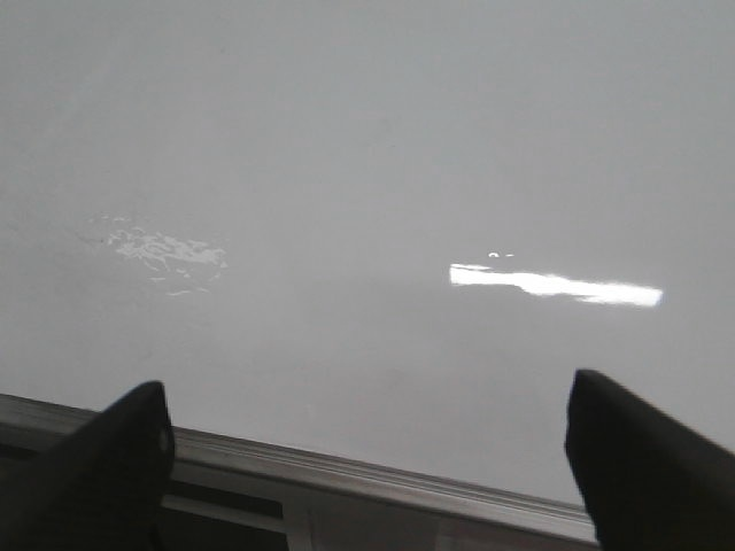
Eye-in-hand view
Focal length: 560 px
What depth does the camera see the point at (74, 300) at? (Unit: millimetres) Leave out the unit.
380
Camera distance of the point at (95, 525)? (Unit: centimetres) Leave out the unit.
8.0
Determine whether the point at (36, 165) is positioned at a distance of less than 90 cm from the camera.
Yes.
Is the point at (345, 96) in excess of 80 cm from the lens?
No.
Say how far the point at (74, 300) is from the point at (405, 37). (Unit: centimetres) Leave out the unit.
27.5
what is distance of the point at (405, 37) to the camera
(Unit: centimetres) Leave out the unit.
33.6
